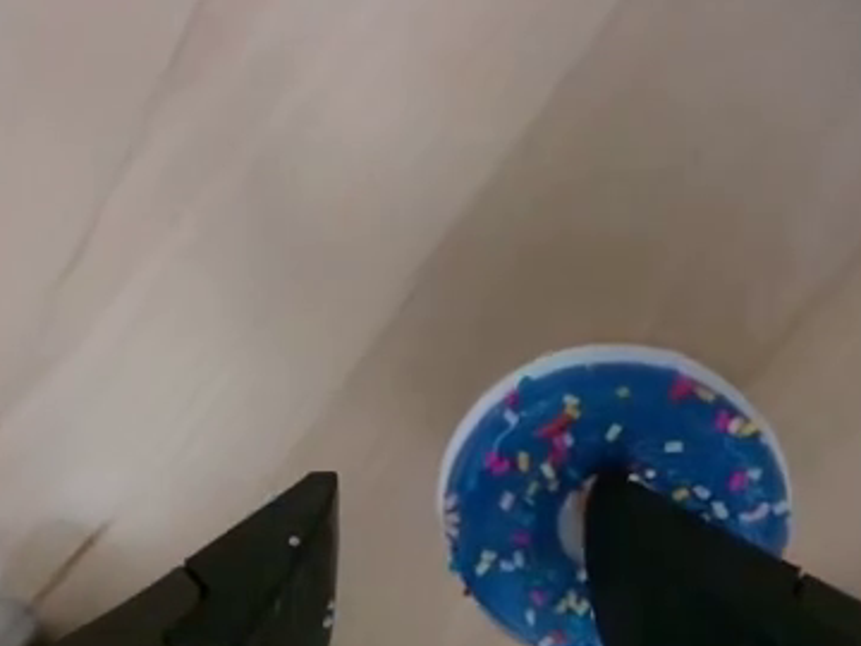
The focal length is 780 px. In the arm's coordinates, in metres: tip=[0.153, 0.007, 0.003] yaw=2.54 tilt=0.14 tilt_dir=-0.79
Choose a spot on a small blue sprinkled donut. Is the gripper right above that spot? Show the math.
Small blue sprinkled donut: at (508, 501)
Spot straight below the gripper: (441, 497)
Gap right in the image ≈ 0.009 m
Gap up in the image ≈ 0.000 m
Image right, in the arm's axes = (cos(yaw), sin(yaw)) = (cos(2.54), sin(2.54)) = (-0.824, 0.566)
Image up, in the arm's axes = (-sin(yaw), cos(yaw)) = (-0.566, -0.824)
Move = gap right * image right + gap up * image up = 0.009 * (-0.824, 0.566) + 0.000 * (-0.566, -0.824) = (-0.007, 0.005) m
Goal = tip + move = (0.153, 0.007) + (-0.007, 0.005) = (0.146, 0.012) m
Length of the move = sqrt((-0.007)^2 + 0.005^2) = 0.009 m
Lined up (within 0.02 m)? 0.009 < 0.02, so yes
